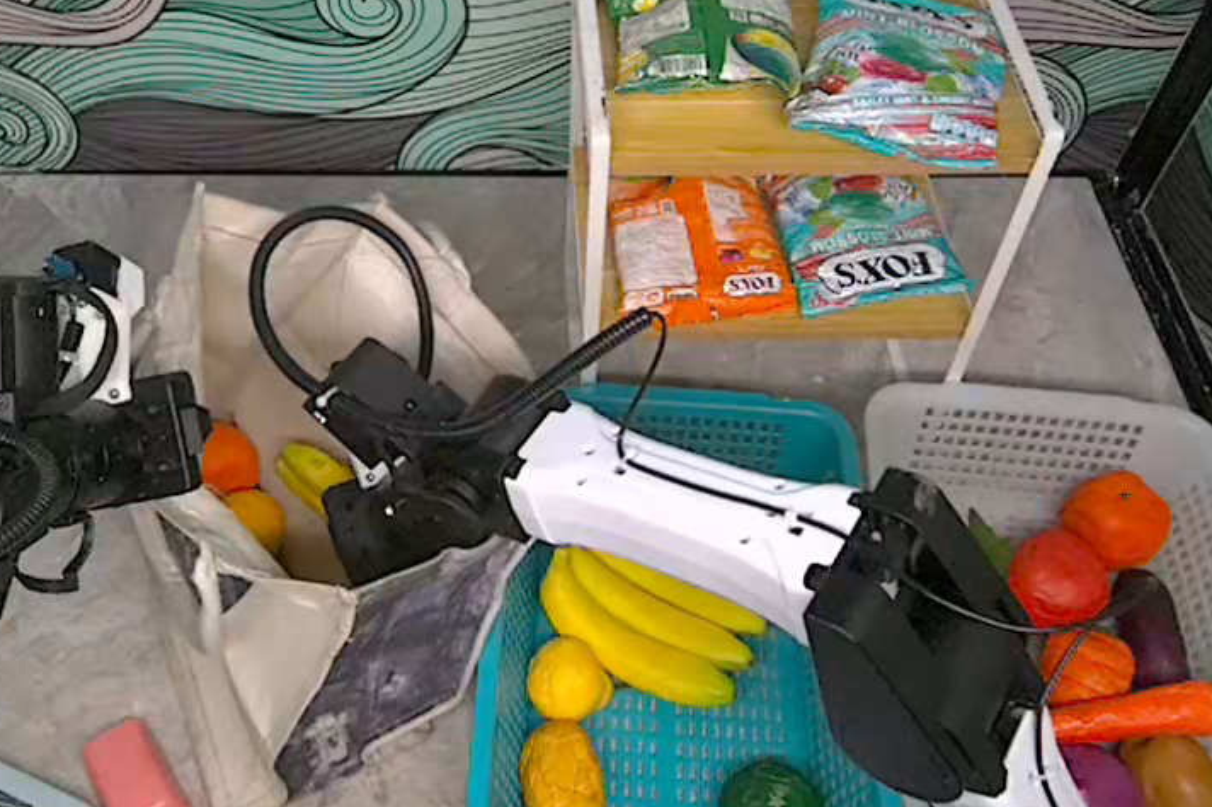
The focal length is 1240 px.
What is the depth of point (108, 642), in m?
0.926
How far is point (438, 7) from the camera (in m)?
1.132
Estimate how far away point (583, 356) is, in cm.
59.2
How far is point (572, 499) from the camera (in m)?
0.625
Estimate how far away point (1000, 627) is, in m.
0.568
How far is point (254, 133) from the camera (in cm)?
123.2
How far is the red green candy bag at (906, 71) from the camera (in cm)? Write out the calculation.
True size ≈ 11.7 cm
Edges: (815, 51), (998, 91)
Size in the image = √((998 - 815)² + (91 - 51)²) = 187 px
Depth = focal length · true size / size in the image = 1240 · 11.7 / 187 = 77.6 cm
